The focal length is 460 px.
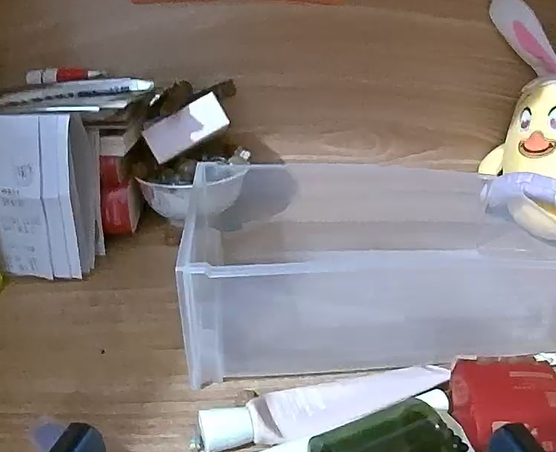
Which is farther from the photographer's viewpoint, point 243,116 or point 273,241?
point 243,116

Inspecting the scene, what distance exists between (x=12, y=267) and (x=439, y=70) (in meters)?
0.466

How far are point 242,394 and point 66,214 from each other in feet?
0.618

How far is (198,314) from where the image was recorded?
0.220m

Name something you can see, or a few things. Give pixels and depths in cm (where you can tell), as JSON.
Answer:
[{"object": "red packet", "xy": [514, 405], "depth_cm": 18.0}, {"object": "pale pink tube", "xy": [335, 405], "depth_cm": 21.6}, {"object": "empty clear plastic bin", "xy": [372, 293]}, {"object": "bowl", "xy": [193, 184]}]

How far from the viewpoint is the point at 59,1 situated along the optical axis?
15.26 inches

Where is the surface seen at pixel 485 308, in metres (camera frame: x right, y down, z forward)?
(0.119, 0.044, 0.242)

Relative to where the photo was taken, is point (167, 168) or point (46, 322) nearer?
point (46, 322)

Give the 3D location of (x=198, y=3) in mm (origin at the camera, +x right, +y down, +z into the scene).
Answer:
(-79, -223, 414)

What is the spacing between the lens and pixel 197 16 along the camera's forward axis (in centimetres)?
41.9

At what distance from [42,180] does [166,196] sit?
0.114 m

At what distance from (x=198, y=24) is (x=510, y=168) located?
0.350 metres

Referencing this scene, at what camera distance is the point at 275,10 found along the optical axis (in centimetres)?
42.6

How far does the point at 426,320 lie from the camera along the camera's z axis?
9.56 inches

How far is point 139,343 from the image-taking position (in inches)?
10.85

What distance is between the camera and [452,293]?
234 millimetres

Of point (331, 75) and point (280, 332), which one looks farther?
point (331, 75)

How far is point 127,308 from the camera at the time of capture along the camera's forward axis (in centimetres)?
31.1
